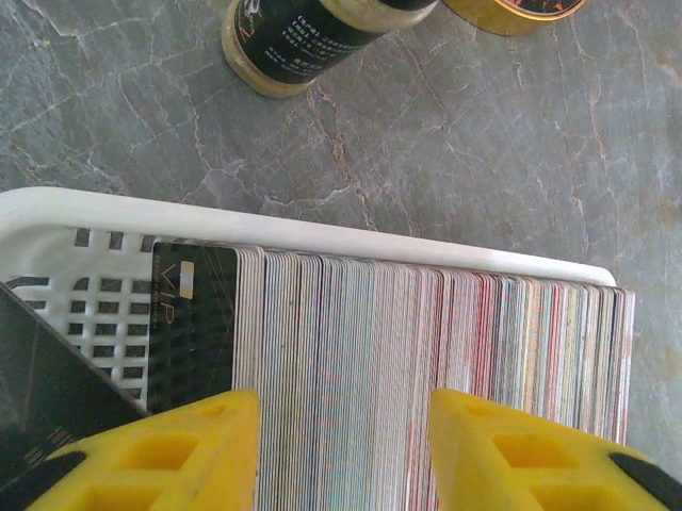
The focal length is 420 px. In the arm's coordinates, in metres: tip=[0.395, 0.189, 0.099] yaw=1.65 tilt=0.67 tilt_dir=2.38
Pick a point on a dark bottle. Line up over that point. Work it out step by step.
Dark bottle: at (320, 32)
Going straight down, the gripper lands at: (302, 378)
Offset right in the picture ≈ 0.005 m
Offset up in the picture ≈ 0.094 m
Picture right, in the arm's axes = (cos(yaw), sin(yaw)) = (cos(1.65), sin(1.65)) = (-0.079, 0.997)
Picture up, in the arm's axes = (-sin(yaw), cos(yaw)) = (-0.997, -0.079)
Move = offset right × picture right + offset up × picture up = 0.005 × (-0.079, 0.997) + 0.094 × (-0.997, -0.079) = (-0.094, -0.002) m
Target = tip + move = (0.395, 0.189) + (-0.094, -0.002) = (0.301, 0.187) m
Distance to move = √((-0.094)² + (-0.002)²) = 0.094 m
Already lined up (within 0.02 m)? 0.094 ≥ 0.02, so no
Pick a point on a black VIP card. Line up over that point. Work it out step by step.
Black VIP card: at (192, 319)
Going straight down, the gripper lands at: (302, 378)
Offset right in the picture ≈ -0.027 m
Offset up in the picture ≈ 0.017 m
Picture right, in the arm's axes = (cos(yaw), sin(yaw)) = (cos(1.65), sin(1.65)) = (-0.079, 0.997)
Picture up, in the arm's axes = (-sin(yaw), cos(yaw)) = (-0.997, -0.079)
Move = offset right × picture right + offset up × picture up = -0.027 × (-0.079, 0.997) + 0.017 × (-0.997, -0.079) = (-0.015, -0.028) m
Target = tip + move = (0.395, 0.189) + (-0.015, -0.028) = (0.380, 0.161) m
Distance to move = √((-0.015)² + (-0.028)²) = 0.032 m
Already lined up (within 0.02 m)? 0.032 ≥ 0.02, so no
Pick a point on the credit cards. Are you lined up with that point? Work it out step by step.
Credit cards: at (426, 351)
Going straight down, the gripper lands at: (302, 378)
Offset right in the picture ≈ 0.044 m
Offset up in the picture ≈ 0.002 m
Picture right, in the arm's axes = (cos(yaw), sin(yaw)) = (cos(1.65), sin(1.65)) = (-0.079, 0.997)
Picture up, in the arm's axes = (-sin(yaw), cos(yaw)) = (-0.997, -0.079)
Move = offset right × picture right + offset up × picture up = 0.044 × (-0.079, 0.997) + 0.002 × (-0.997, -0.079) = (-0.005, 0.044) m
Target = tip + move = (0.395, 0.189) + (-0.005, 0.044) = (0.390, 0.233) m
Distance to move = √((-0.005)² + 0.044²) = 0.044 m
Lined up (within 0.02 m)? 0.044 ≥ 0.02, so no
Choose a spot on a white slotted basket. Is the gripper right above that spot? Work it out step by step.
White slotted basket: at (320, 229)
Going straight down, the gripper lands at: (302, 378)
Offset right in the picture ≈ 0.012 m
Offset up in the picture ≈ 0.041 m
Picture right, in the arm's axes = (cos(yaw), sin(yaw)) = (cos(1.65), sin(1.65)) = (-0.079, 0.997)
Picture up, in the arm's axes = (-sin(yaw), cos(yaw)) = (-0.997, -0.079)
Move = offset right × picture right + offset up × picture up = 0.012 × (-0.079, 0.997) + 0.041 × (-0.997, -0.079) = (-0.042, 0.009) m
Target = tip + move = (0.395, 0.189) + (-0.042, 0.009) = (0.353, 0.198) m
Distance to move = √((-0.042)² + 0.009²) = 0.043 m
Lined up (within 0.02 m)? 0.043 ≥ 0.02, so no
